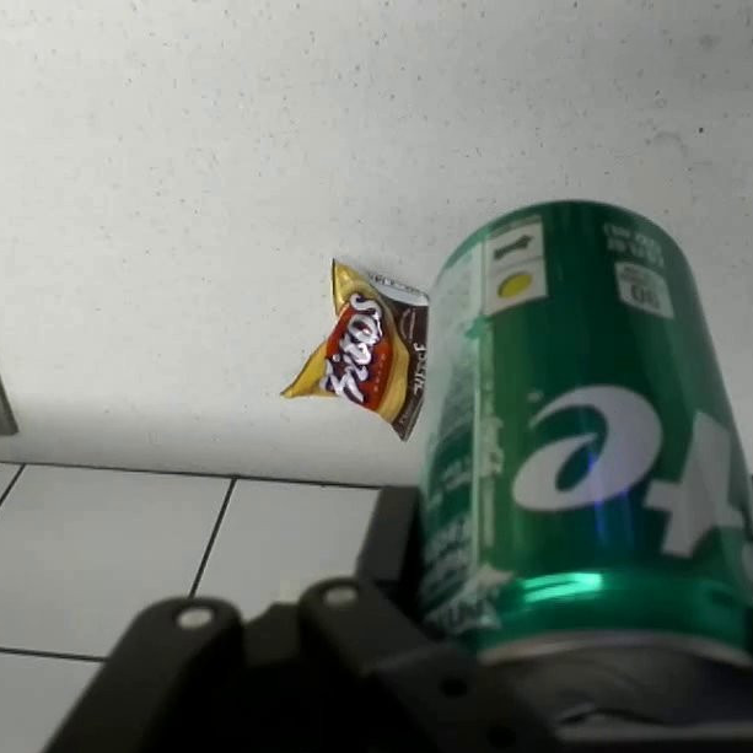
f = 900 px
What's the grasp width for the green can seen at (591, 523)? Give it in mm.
52
